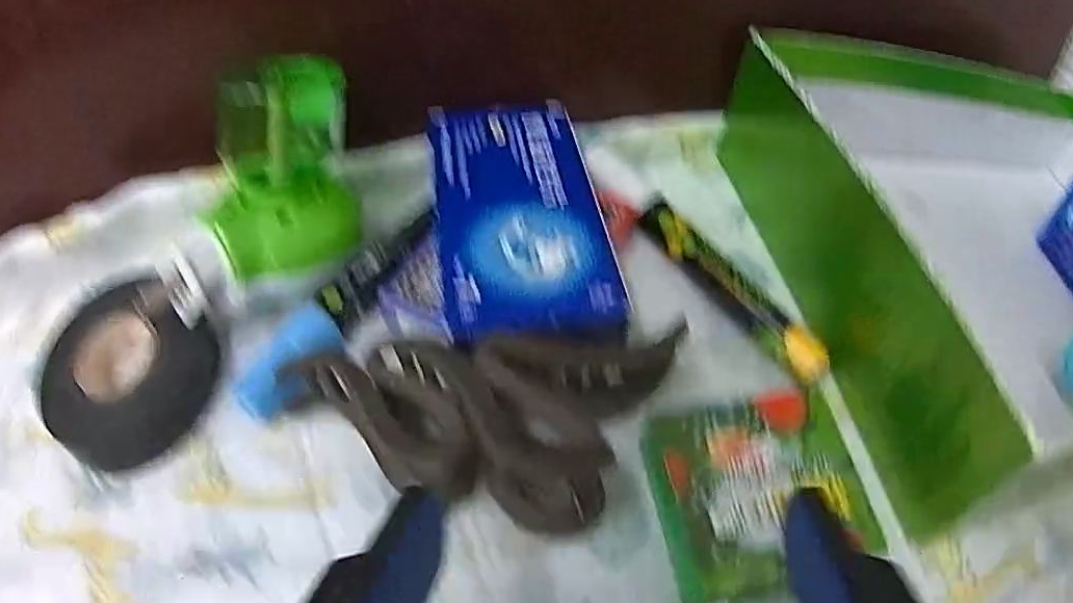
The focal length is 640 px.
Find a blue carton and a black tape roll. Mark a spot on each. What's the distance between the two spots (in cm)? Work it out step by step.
Blue carton: at (522, 229), depth ≈ 20.2 cm
Black tape roll: at (128, 377), depth ≈ 16.5 cm
Gap in the image plane ≈ 14.1 cm
Depth gap = 20.2 - 16.5 = 3.7 cm
Straight-line distance = √(gap in the image plane² + depth gap²) = √(14.1² + 3.7²) = 14.6 cm
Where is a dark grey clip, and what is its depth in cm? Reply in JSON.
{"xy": [507, 425], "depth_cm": 16.1}
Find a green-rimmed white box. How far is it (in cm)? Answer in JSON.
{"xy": [870, 290], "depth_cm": 20.1}
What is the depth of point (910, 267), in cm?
17.9
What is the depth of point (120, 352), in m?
0.169
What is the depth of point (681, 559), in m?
0.169
